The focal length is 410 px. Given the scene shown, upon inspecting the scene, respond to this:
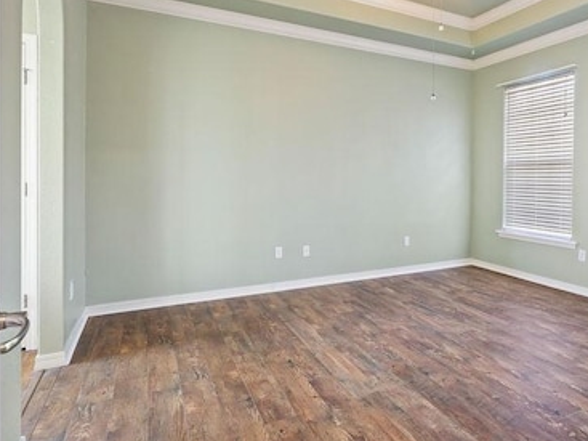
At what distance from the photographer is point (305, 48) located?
4.17 metres

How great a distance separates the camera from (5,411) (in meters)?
1.78

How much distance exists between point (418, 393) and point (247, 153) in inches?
105

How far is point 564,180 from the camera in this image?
12.8ft

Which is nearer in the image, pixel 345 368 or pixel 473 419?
pixel 473 419

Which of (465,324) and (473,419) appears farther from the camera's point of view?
(465,324)

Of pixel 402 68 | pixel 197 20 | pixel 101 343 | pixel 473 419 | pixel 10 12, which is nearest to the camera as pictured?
pixel 10 12

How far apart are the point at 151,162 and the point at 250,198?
3.03 ft

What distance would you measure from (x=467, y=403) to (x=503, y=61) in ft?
13.2

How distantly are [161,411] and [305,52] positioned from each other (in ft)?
11.1

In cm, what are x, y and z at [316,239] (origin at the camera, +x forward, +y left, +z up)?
(442, -27, -19)

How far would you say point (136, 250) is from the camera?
385cm

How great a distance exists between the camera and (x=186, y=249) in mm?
3994

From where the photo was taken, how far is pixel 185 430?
2.12m

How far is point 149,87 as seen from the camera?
375cm

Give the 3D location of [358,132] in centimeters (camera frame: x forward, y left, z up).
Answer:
(447, -74, 100)

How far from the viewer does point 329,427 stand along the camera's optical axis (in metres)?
2.04

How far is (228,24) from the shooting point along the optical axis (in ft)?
12.8

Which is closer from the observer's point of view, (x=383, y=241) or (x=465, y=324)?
(x=465, y=324)

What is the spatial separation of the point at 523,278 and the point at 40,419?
4.34 m

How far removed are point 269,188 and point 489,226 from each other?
2807mm

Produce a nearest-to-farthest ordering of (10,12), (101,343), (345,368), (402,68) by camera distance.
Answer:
(10,12) < (345,368) < (101,343) < (402,68)

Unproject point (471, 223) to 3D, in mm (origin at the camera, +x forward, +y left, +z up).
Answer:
(5142, -2376, -40)
